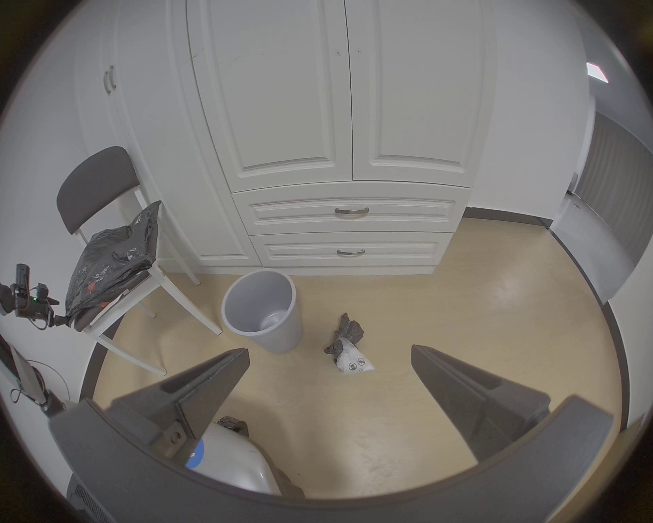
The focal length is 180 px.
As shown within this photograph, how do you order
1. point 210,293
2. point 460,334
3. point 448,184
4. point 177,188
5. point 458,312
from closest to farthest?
point 448,184 → point 177,188 → point 460,334 → point 458,312 → point 210,293

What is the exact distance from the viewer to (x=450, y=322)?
604mm

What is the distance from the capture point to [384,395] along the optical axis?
463 millimetres

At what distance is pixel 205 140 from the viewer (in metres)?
0.391

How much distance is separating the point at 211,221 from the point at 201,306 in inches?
17.06

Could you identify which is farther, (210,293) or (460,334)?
(210,293)

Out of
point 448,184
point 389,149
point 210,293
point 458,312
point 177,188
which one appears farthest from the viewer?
point 210,293

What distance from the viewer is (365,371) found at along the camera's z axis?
525 mm

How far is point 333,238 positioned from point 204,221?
526 millimetres

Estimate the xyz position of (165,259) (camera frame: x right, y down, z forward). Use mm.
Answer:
(-975, -10, 829)

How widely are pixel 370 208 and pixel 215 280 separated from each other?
33.41 inches

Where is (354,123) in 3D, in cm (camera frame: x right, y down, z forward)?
(7.0, -34.6, 37.1)

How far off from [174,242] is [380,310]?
3.349 ft

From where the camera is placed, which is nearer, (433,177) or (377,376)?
(433,177)

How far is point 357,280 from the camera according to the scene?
793 millimetres

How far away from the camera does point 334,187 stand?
50.1 centimetres

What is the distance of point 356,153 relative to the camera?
0.427 meters

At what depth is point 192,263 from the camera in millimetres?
818

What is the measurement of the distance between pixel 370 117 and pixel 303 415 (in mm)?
855

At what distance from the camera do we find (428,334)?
586 mm

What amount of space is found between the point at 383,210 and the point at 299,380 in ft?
2.051

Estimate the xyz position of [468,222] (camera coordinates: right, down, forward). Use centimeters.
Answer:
(102.1, -28.0, 105.0)

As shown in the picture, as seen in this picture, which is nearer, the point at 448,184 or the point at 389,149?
the point at 389,149
